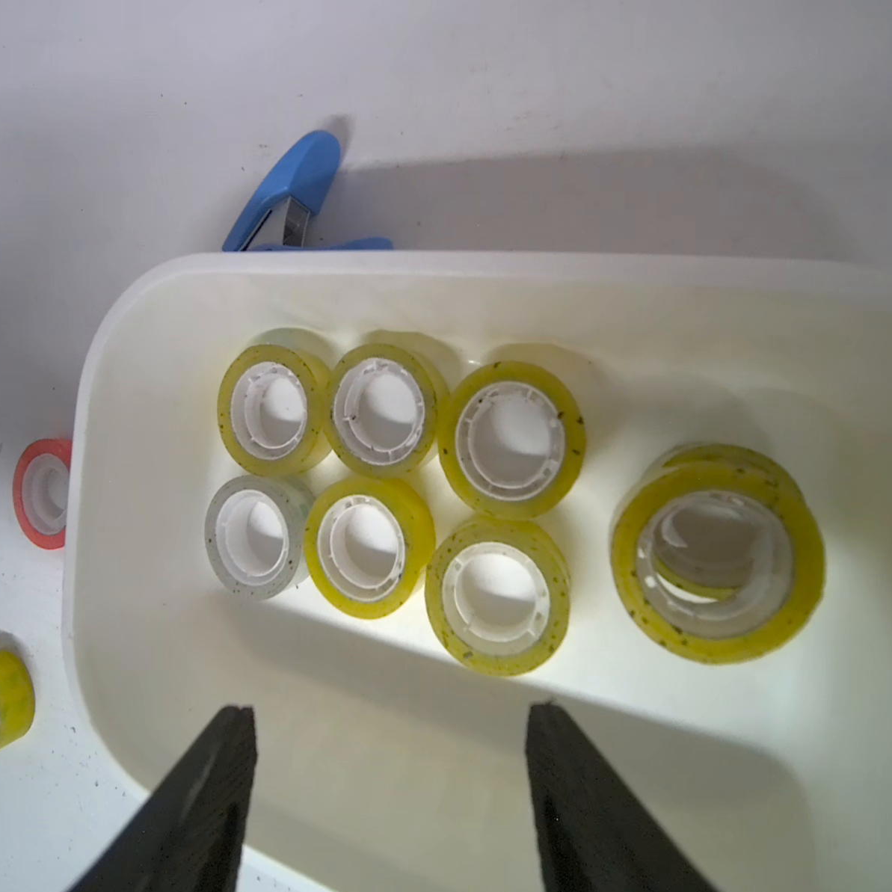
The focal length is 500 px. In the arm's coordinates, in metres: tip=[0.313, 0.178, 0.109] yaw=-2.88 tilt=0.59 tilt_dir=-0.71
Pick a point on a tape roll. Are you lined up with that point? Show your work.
Tape roll: at (496, 584)
Spot straight below the gripper: (479, 598)
Gap right in the image ~ 0.006 m
Gap up in the image ~ 0.004 m
Image right, in the arm's axes = (cos(yaw), sin(yaw)) = (cos(-2.88), sin(-2.88)) = (-0.966, -0.259)
Image up, in the arm's axes = (-sin(yaw), cos(yaw)) = (0.259, -0.966)
Move = gap right * image right + gap up * image up = 0.006 * (-0.966, -0.259) + 0.004 * (0.259, -0.966) = (-0.005, -0.005) m
Goal = tip + move = (0.313, 0.178) + (-0.005, -0.005) = (0.308, 0.173) m
Distance to move = sqrt((-0.005)**2 + (-0.005)**2) = 0.007 m
Lined up (within 0.02 m)? 0.007 < 0.02, so yes
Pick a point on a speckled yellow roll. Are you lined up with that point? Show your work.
Speckled yellow roll: at (371, 521)
Spot straight below the gripper: (479, 598)
Gap right in the image ~ -0.044 m
Gap up in the image ~ 0.023 m
Image right, in the arm's axes = (cos(yaw), sin(yaw)) = (cos(-2.88), sin(-2.88)) = (-0.966, -0.259)
Image up, in the arm's axes = (-sin(yaw), cos(yaw)) = (0.259, -0.966)
Move = gap right * image right + gap up * image up = -0.044 * (-0.966, -0.259) + 0.023 * (0.259, -0.966) = (0.048, -0.011) m
Goal = tip + move = (0.313, 0.178) + (0.048, -0.011) = (0.361, 0.167) m
Distance to move = sqrt(0.048**2 + (-0.011)**2) = 0.049 m
Lined up (within 0.02 m)? 0.049 >= 0.02, so no
